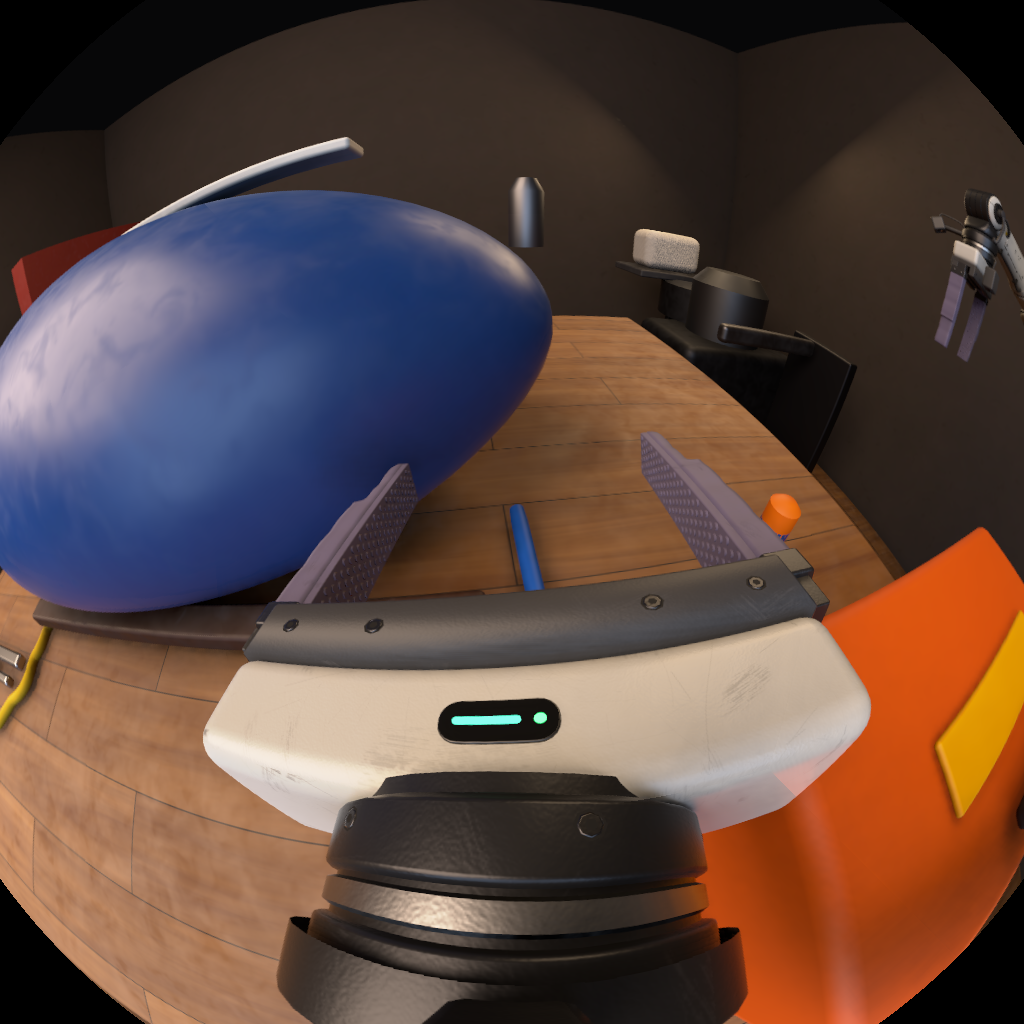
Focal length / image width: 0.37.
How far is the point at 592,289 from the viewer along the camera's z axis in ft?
7.243

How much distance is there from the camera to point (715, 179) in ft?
5.310

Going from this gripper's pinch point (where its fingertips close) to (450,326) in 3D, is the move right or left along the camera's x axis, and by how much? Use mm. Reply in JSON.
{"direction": "left", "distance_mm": 44}

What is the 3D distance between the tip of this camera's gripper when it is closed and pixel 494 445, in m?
0.264

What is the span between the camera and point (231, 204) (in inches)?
5.82

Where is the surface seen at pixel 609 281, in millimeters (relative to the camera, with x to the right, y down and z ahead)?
(656, -1551, 2174)

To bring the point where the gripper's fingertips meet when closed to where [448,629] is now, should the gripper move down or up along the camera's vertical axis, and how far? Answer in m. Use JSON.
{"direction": "down", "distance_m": 0.049}

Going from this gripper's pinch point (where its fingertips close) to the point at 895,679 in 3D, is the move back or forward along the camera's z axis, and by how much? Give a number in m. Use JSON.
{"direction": "back", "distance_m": 0.113}

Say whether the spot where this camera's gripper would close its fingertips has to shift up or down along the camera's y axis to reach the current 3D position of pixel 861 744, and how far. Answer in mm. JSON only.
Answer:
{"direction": "down", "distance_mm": 113}

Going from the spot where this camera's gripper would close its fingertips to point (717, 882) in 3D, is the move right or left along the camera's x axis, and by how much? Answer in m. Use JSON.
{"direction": "right", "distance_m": 0.093}

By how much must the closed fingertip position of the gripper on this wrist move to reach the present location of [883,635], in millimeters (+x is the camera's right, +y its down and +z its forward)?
(167, 83, -97)

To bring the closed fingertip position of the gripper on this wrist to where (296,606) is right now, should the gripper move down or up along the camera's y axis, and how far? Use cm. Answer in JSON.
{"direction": "down", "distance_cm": 4.9}

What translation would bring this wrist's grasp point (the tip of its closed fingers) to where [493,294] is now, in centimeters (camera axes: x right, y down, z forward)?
(-1.9, -11.7, 1.3)

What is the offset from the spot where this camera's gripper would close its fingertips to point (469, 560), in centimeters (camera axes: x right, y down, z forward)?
(-4.5, 6.8, 12.5)

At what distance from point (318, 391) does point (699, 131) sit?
3038 millimetres

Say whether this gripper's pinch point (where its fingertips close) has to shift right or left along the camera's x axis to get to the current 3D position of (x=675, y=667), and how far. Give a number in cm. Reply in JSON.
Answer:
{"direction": "right", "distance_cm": 1.9}

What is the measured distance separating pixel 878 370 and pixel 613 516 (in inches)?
77.32

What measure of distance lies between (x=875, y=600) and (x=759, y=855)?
13.3cm

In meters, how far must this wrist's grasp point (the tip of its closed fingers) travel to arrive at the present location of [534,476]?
0.212

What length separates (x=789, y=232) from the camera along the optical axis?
138.6 cm
